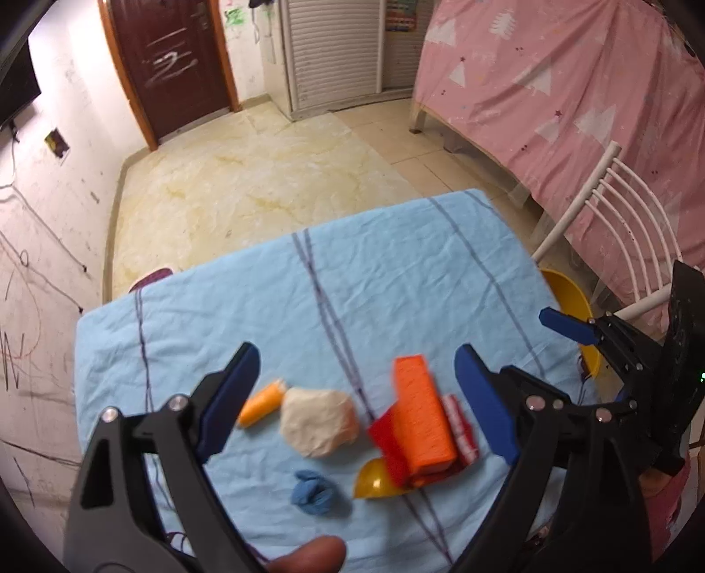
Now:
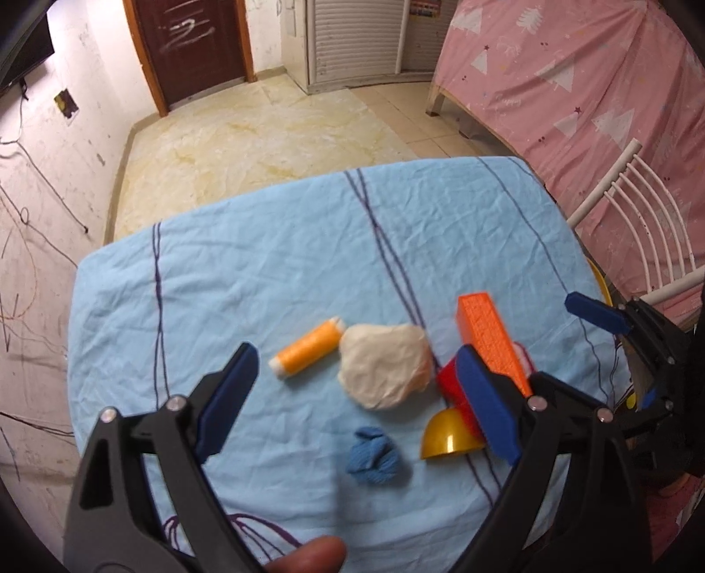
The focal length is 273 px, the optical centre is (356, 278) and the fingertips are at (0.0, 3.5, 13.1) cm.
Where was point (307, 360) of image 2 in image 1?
[257, 415]
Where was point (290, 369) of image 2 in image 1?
[244, 422]
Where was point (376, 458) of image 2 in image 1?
[310, 496]
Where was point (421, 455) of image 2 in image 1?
[354, 494]
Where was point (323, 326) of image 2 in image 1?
[269, 387]
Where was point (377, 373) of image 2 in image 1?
[307, 430]
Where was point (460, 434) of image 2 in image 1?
[386, 480]
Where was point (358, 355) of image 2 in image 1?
[291, 415]
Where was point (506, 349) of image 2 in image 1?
[435, 412]
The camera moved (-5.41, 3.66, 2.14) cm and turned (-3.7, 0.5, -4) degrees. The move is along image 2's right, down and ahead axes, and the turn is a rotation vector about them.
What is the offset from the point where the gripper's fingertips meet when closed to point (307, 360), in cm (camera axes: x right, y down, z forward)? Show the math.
Match in image 1: (257, 415)
Lens distortion: too large to triangulate
Estimated depth ≈ 16.9 cm
Right of the camera ≈ -3.2 cm
Down from the camera ≈ 5.3 cm
Offset = (right, down, depth) - fingertips = (-3.2, 5.3, 16.9) - (0.0, 3.5, 13.1) = (-3.2, 1.8, 3.8) cm
Is that point where the fingertips would close? no
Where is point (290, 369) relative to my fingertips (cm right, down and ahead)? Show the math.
Match in image 1: (244, 422)
Lens distortion: too large to triangulate
Estimated depth ≈ 16.3 cm
Right of the camera ≈ -4.2 cm
Down from the camera ≈ 5.8 cm
Offset = (right, down, depth) - fingertips = (-4.2, 5.8, 16.3) - (0.0, 3.5, 13.1) = (-4.2, 2.3, 3.2) cm
Is that point where the fingertips would close? no
